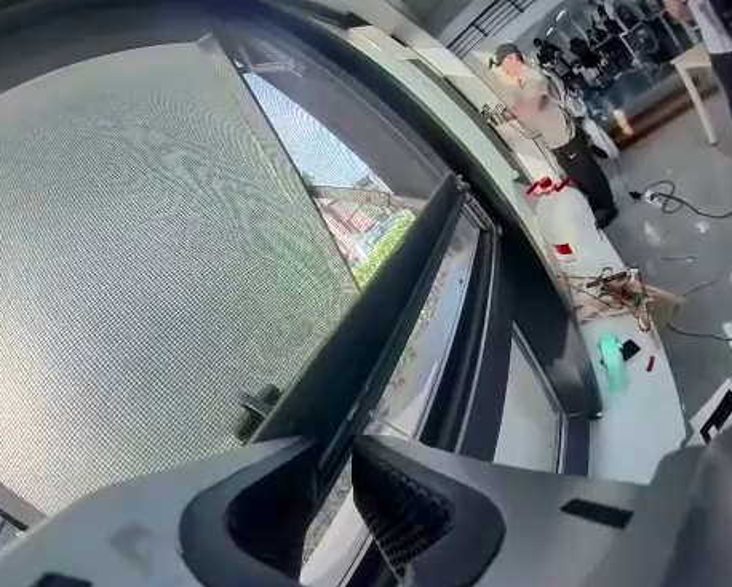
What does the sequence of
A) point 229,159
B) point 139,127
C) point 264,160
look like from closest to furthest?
point 139,127 < point 229,159 < point 264,160

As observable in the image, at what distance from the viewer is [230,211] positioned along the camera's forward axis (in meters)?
0.411

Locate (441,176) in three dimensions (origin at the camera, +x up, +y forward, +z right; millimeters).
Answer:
(200, 396, 132)

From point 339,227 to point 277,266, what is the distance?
18.3 cm

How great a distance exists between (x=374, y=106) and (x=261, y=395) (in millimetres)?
564

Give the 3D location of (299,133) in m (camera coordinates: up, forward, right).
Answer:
(0.348, 0.464, -0.133)

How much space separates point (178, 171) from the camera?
1.081 feet

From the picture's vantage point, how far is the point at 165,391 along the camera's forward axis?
281 mm

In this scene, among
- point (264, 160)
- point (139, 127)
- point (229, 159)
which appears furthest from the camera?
point (264, 160)

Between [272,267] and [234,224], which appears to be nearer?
[234,224]

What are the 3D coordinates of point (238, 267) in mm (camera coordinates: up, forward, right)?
(52, 417, -237)

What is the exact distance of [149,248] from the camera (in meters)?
0.289

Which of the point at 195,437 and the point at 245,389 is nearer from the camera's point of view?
the point at 195,437

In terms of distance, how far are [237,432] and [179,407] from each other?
0.118 meters

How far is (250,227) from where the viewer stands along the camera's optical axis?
44.5 centimetres

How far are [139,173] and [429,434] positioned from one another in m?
0.524

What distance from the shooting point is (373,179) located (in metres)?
0.485

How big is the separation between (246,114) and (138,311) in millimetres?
461

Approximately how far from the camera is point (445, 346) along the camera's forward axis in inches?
9.08

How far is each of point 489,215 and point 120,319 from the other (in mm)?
618

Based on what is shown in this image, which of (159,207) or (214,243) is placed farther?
(214,243)

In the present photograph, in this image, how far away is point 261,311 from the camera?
44.7 cm

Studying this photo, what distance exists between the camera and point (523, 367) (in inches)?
20.86
